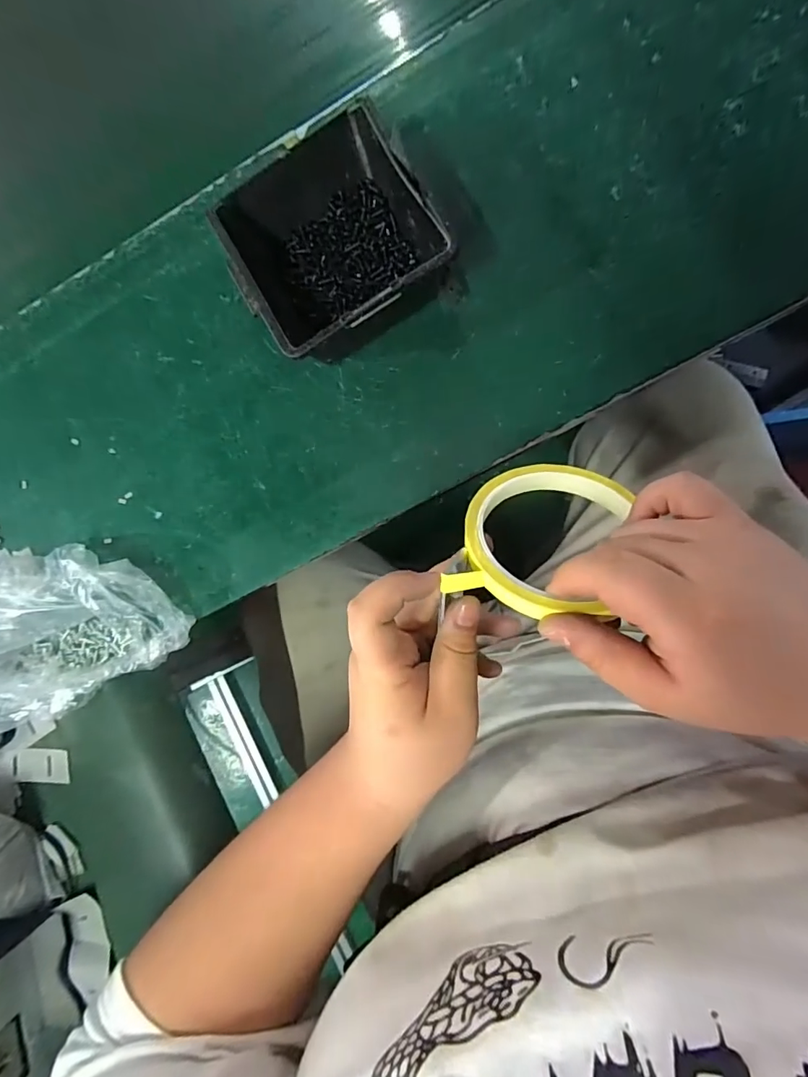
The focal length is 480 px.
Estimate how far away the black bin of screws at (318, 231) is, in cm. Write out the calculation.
Edges: (246, 301), (417, 180)
Physical size ≈ 13.6 cm
Size in pixels = √((417 - 246)² + (301 - 180)²) = 209 px
Distance from the camera = focal length · physical size / size in pixels = 480 · 13.6 / 209 = 31.2 cm
